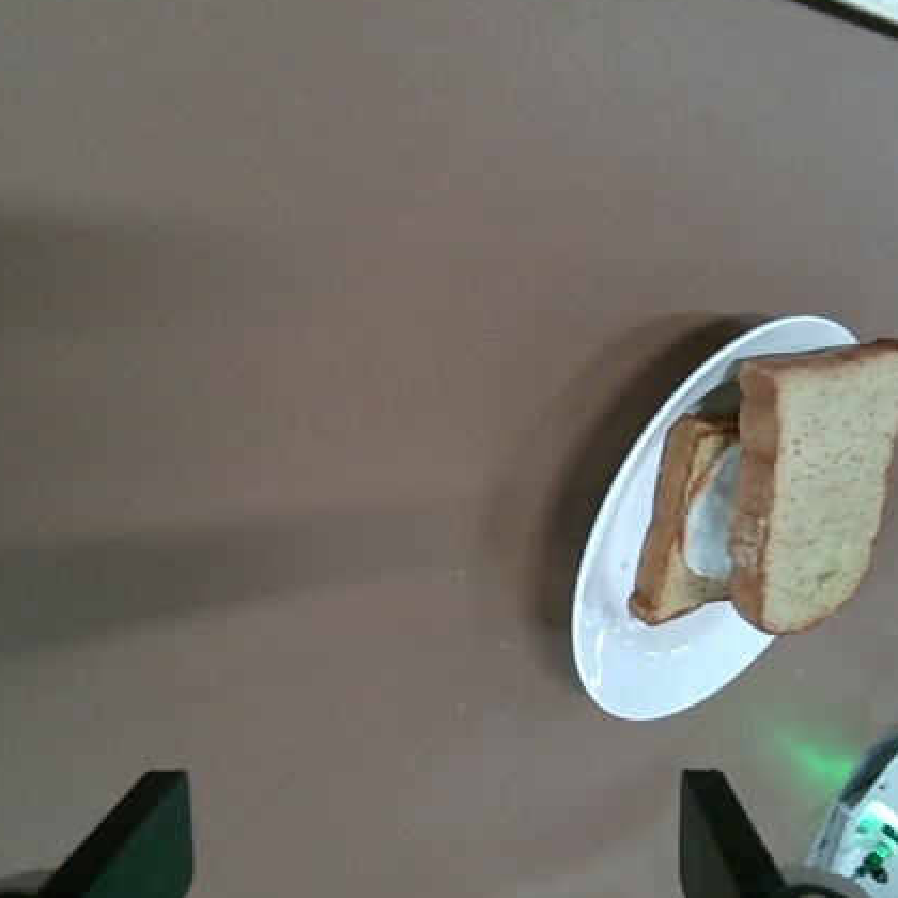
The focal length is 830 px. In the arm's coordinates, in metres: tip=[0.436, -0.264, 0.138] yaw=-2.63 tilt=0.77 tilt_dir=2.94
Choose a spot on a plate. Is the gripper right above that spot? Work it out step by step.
Plate: at (642, 672)
Spot straight below the gripper: (192, 485)
Gap right in the image ~ 0.195 m
Gap up in the image ~ -0.185 m
Image right, in the arm's axes = (cos(yaw), sin(yaw)) = (cos(-2.63), sin(-2.63)) = (-0.872, -0.490)
Image up, in the arm's axes = (-sin(yaw), cos(yaw)) = (0.490, -0.872)
Move = gap right * image right + gap up * image up = 0.195 * (-0.872, -0.490) + (-0.185) * (0.490, -0.872) = (-0.261, 0.066) m
New position = tip + move = (0.436, -0.264) + (-0.261, 0.066) = (0.175, -0.198) m
Distance to move = sqrt((-0.261)**2 + 0.066**2) = 0.269 m
Lined up (within 0.02 m)? 0.269 >= 0.02, so no
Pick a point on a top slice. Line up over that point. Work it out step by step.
Top slice: at (817, 411)
Spot straight below the gripper: (192, 485)
Gap right in the image ~ 0.258 m
Gap up in the image ~ -0.037 m, ignoring height (the point only appears above the landing spot because of the viewpoint)
Image right, in the arm's axes = (cos(yaw), sin(yaw)) = (cos(-2.63), sin(-2.63)) = (-0.872, -0.490)
Image up, in the arm's axes = (-sin(yaw), cos(yaw)) = (0.490, -0.872)
Move = gap right * image right + gap up * image up = 0.258 * (-0.872, -0.490) + (-0.037) * (0.490, -0.872) = (-0.243, -0.094) m
New position = tip + move = (0.436, -0.264) + (-0.243, -0.094) = (0.193, -0.358) m
Distance to move = sqrt((-0.243)**2 + (-0.094)**2) = 0.261 m
Lined up before the move (within 0.02 m)? 0.261 >= 0.02, so no
